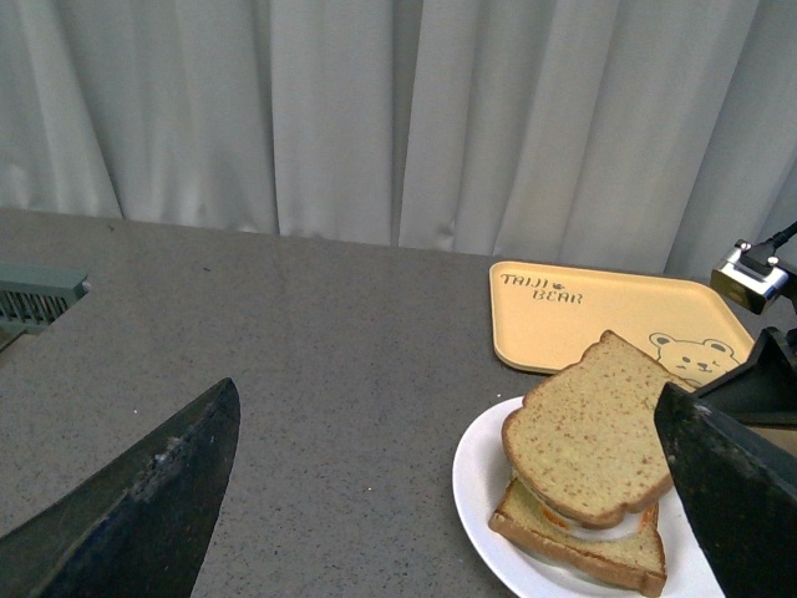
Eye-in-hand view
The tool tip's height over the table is 27.0 cm.
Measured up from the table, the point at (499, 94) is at 22.8 cm.
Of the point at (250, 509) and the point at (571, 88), the point at (250, 509) is lower.
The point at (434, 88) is 23.1 cm above the table.
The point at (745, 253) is 19.6 cm above the table.
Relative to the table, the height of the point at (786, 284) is 18.3 cm.
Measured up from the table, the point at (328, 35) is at 28.2 cm.
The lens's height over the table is 34.0 cm.
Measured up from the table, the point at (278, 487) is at 0.0 cm.
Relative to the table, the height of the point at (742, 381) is 12.2 cm.
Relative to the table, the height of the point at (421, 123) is 18.7 cm.
